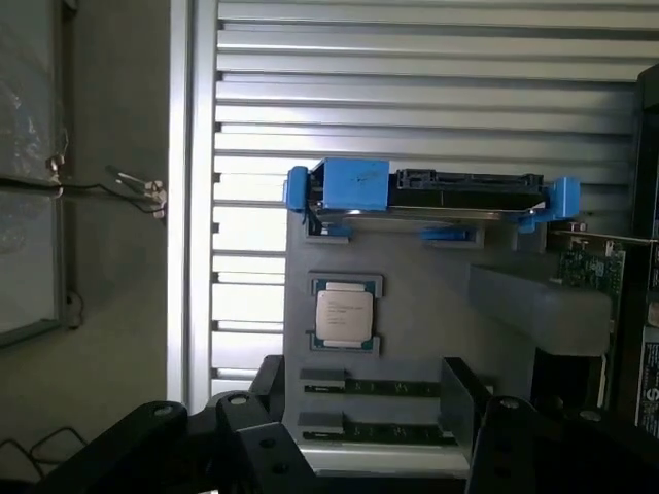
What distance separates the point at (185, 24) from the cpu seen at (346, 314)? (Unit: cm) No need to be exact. About 26 cm, straight-line.
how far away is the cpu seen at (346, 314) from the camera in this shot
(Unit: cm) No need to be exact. Around 31 cm.
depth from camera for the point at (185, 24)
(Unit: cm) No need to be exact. Depth: 31 cm.
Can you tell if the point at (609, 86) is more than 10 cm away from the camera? Yes
